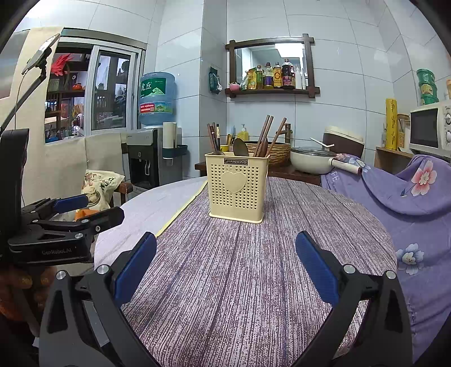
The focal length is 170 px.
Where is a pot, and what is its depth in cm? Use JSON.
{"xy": [310, 159], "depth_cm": 81.9}
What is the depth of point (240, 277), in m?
0.234
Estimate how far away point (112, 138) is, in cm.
102.3
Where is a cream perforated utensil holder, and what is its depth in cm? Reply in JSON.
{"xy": [237, 180], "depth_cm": 38.0}
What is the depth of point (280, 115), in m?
1.249
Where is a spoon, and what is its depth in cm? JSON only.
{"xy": [240, 148], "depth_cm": 41.8}
